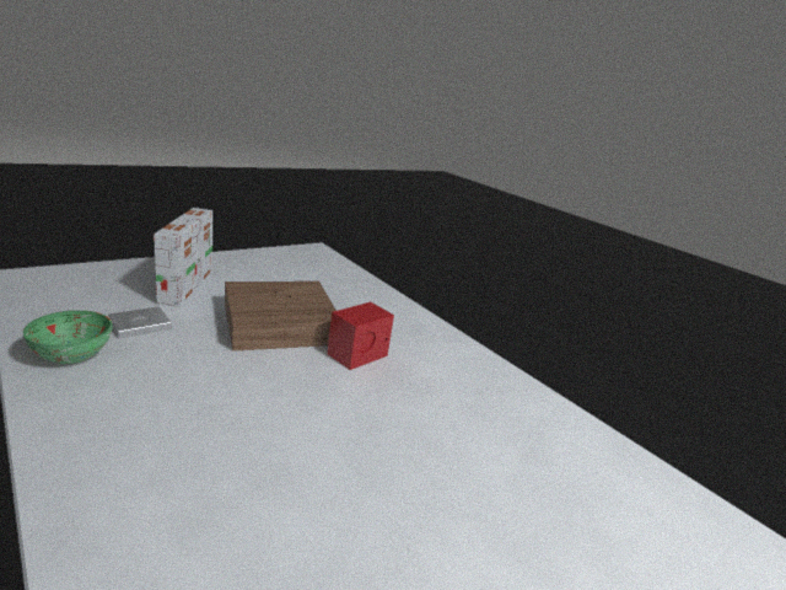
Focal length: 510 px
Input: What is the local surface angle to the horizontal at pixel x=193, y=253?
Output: 90 deg
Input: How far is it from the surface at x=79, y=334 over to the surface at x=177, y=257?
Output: 150 mm
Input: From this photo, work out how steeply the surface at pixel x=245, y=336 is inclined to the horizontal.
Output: 90 deg
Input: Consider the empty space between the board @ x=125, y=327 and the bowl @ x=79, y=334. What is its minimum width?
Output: 20 mm
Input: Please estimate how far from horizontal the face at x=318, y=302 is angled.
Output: 0 deg
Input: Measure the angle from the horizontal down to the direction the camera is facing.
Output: 23 deg
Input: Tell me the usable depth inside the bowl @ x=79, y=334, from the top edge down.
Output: 32 mm
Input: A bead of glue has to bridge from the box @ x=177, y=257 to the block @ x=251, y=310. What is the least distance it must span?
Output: 53 mm
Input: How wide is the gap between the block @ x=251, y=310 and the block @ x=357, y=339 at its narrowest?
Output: 9 mm
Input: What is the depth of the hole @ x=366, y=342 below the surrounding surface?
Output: 3 mm
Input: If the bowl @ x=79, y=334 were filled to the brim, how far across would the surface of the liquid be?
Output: 78 mm
